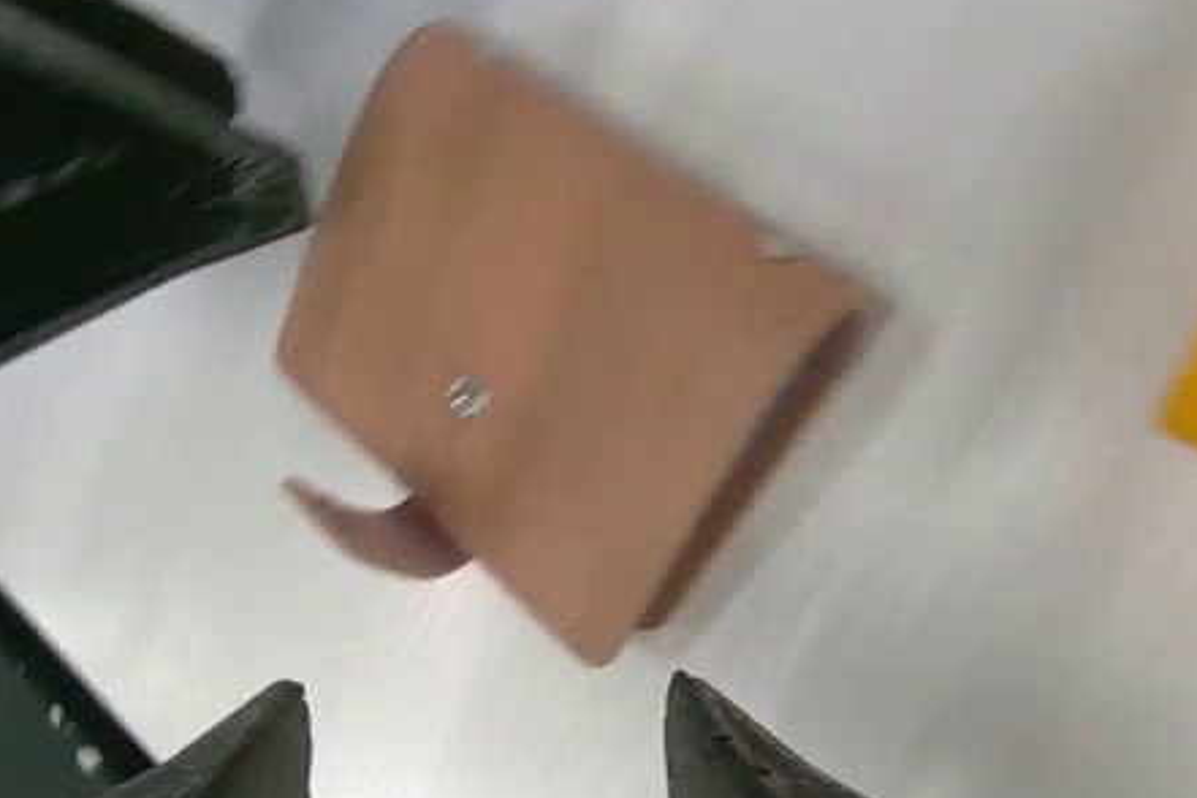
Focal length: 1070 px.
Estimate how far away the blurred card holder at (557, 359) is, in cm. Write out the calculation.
True size ≈ 9.5 cm
Edge pixels: (388, 571), (656, 152)
Size in pixels = √((656 − 388)² + (571 − 152)²) = 497 px
Depth = focal length × true size ÷ size in pixels = 1070 × 9.5 ÷ 497 = 20.5 cm
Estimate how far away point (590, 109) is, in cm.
20.0
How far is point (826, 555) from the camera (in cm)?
18.1
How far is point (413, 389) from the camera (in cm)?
20.9
